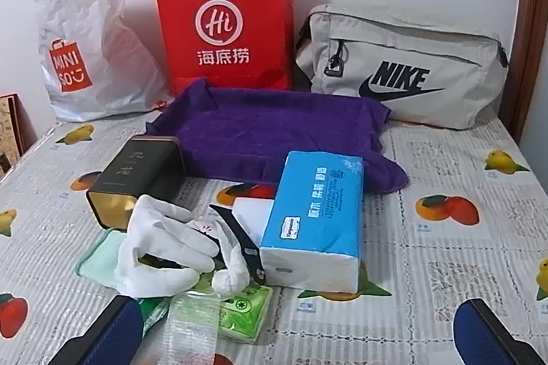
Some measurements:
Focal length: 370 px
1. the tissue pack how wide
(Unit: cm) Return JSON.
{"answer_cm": 8.8}
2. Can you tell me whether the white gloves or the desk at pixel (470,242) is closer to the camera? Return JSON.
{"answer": "white gloves"}
